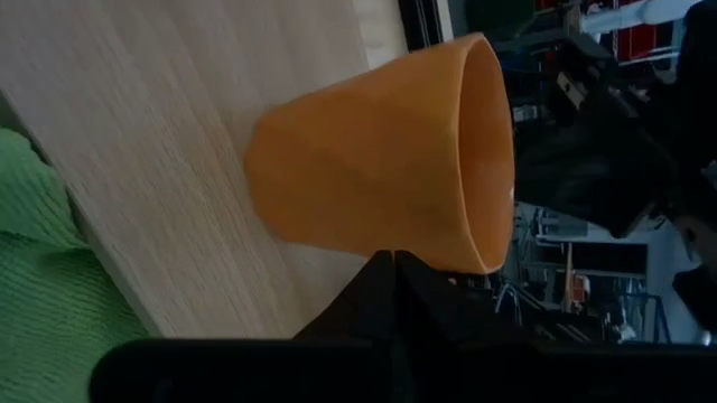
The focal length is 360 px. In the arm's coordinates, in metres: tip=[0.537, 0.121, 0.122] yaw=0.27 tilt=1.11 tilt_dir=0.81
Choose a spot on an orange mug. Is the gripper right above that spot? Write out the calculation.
Orange mug: at (381, 157)
Spot straight below the gripper: (202, 264)
Gap right in the picture ~ 0.008 m
Gap up in the picture ~ 0.037 m
Picture right, in the arm's axes = (cos(yaw), sin(yaw)) = (cos(0.27), sin(0.27)) = (0.964, 0.267)
Picture up, in the arm's axes = (-sin(yaw), cos(yaw)) = (-0.267, 0.964)
Move = gap right * picture right + gap up * picture up = 0.008 * (0.964, 0.267) + 0.037 * (-0.267, 0.964) = (-0.002, 0.038) m
New position = tip + move = (0.537, 0.121) + (-0.002, 0.038) = (0.535, 0.159) m
Distance to move = sqrt((-0.002)**2 + 0.038**2) = 0.038 m
Lined up (within 0.02 m)? 0.038 >= 0.02, so no
